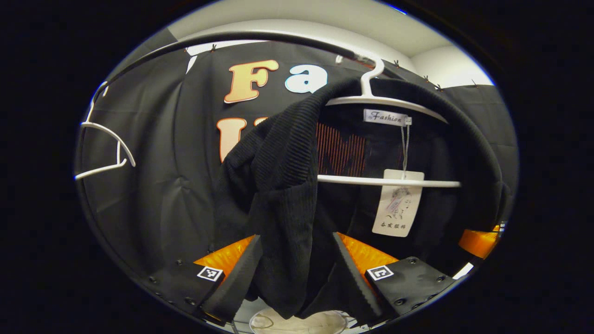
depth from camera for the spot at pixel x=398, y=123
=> 5.0 inches
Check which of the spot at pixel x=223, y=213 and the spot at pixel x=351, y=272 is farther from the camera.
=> the spot at pixel x=223, y=213
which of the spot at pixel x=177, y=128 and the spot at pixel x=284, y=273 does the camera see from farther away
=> the spot at pixel x=177, y=128
